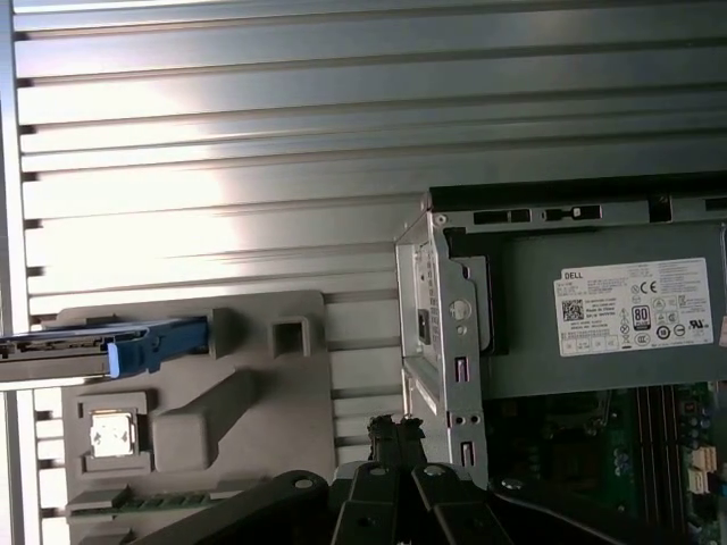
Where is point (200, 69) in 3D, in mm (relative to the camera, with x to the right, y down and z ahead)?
(-136, -174, 373)

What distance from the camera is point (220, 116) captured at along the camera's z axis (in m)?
0.373

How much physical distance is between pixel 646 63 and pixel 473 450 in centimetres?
37.0

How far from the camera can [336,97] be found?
374mm

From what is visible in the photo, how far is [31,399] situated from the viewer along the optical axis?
36.5cm

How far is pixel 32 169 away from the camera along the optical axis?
369mm

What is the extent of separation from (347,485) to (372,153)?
1.001 feet

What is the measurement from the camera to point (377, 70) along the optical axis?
0.375m

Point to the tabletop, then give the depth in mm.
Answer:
(228, 136), 372 mm

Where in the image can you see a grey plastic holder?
(274,387)

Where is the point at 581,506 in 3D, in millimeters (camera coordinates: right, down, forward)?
(47, 49, 96)

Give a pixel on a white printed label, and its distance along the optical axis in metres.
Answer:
[638, 308], 0.218 metres

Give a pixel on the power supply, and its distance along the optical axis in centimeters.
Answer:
(534, 353), 21.6 centimeters

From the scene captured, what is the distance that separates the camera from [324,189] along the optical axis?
373 millimetres

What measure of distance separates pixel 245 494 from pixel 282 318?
23.3 centimetres

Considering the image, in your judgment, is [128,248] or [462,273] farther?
[128,248]

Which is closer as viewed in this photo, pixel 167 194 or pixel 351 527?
pixel 351 527

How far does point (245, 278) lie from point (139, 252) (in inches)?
3.59

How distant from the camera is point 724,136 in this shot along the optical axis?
379 millimetres

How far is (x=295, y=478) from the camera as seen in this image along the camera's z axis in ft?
0.353

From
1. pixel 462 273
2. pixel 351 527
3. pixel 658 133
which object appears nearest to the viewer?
pixel 351 527
